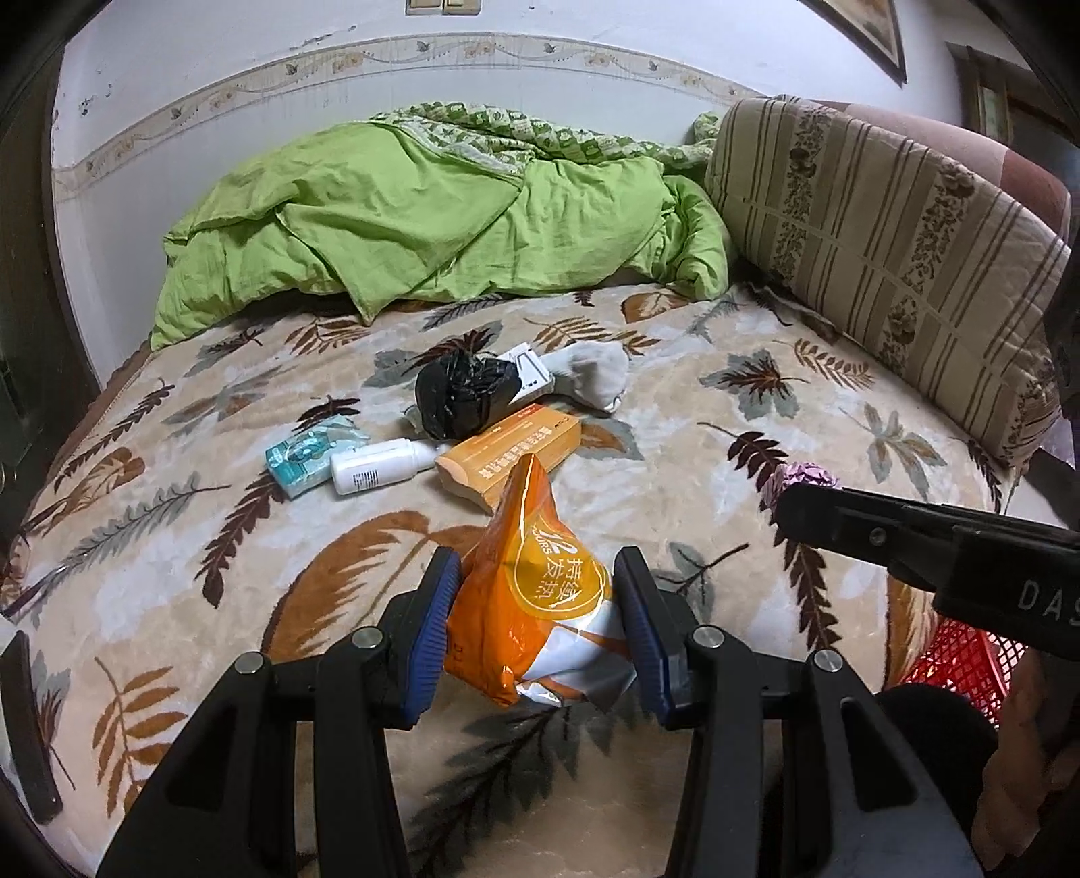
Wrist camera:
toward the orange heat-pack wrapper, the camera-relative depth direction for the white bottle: closer
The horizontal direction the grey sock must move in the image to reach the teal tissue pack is left.
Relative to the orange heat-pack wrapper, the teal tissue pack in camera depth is farther.
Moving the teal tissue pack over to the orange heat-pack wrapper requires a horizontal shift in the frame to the right.
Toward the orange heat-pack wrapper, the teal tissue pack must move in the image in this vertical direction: down.
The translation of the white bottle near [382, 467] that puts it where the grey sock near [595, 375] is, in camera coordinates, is 15.4 cm right, 7.3 cm up and 7.0 cm forward.
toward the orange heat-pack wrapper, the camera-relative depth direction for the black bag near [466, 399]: closer
